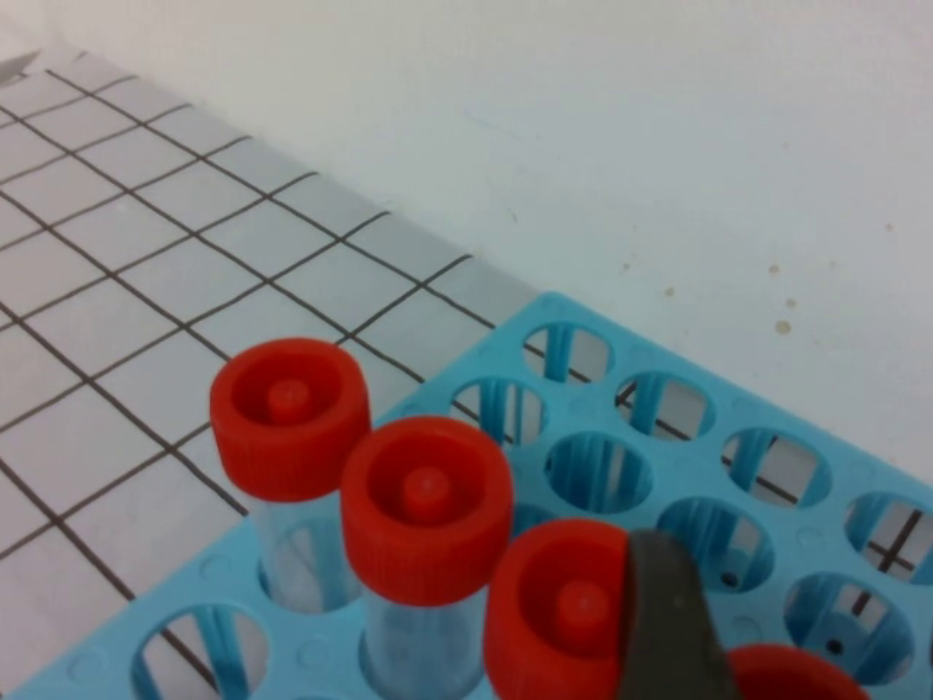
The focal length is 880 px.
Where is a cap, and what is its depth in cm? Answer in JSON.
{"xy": [289, 404], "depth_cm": 15.7}
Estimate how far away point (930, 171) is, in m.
0.219
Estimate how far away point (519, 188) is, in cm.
31.4
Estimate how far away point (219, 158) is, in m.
0.405
